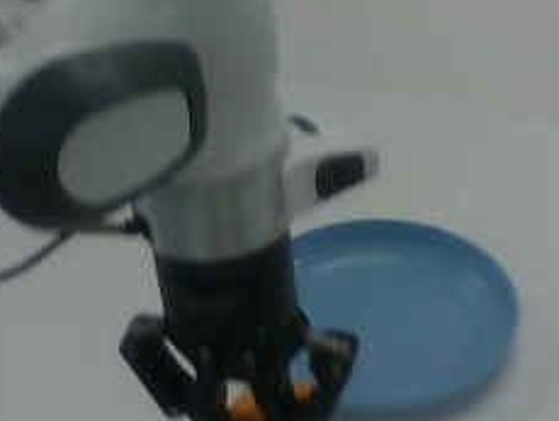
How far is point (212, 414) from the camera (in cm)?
84.4
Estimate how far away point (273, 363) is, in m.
0.809
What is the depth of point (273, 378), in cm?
81.3
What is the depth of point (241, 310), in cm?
76.8
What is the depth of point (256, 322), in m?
0.774
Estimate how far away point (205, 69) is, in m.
0.689
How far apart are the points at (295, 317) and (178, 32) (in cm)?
20.0
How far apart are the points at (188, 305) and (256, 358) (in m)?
0.056
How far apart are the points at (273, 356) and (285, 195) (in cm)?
10.7
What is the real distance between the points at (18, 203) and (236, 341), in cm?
20.4
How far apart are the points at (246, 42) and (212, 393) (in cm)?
23.1
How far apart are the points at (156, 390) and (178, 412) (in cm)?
1.9
